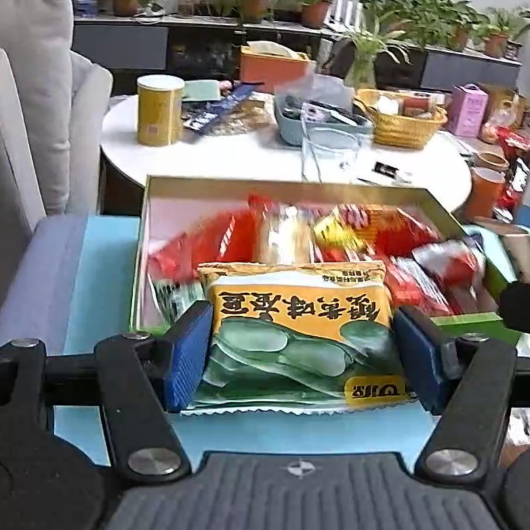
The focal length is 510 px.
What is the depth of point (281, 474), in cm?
5.9
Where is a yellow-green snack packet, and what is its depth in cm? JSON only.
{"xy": [302, 335], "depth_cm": 13.8}
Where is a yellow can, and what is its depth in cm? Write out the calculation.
Position in the image: (159, 91)
Opposite edges: (137, 110), (180, 110)
Apparent span = 180 - 137 = 43 px
True span ≈ 7.8 cm
Depth = focal length · true span / apparent span = 510 · 7.8 / 43 = 92.5 cm
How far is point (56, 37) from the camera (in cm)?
47.2
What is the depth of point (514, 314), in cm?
16.2
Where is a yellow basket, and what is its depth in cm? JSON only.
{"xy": [393, 131], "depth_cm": 104.1}
